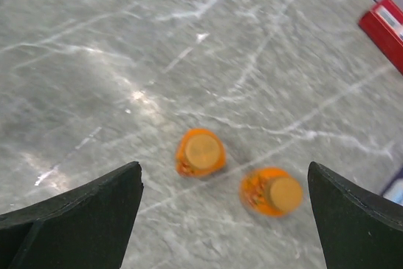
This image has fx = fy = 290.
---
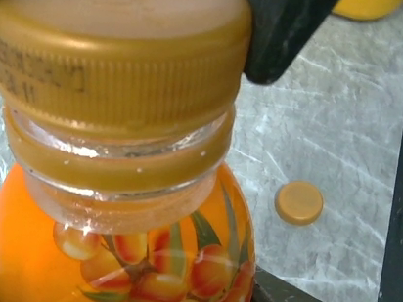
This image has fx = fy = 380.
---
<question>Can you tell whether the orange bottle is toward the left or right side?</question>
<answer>Left</answer>
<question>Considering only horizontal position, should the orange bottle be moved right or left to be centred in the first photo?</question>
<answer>Left</answer>
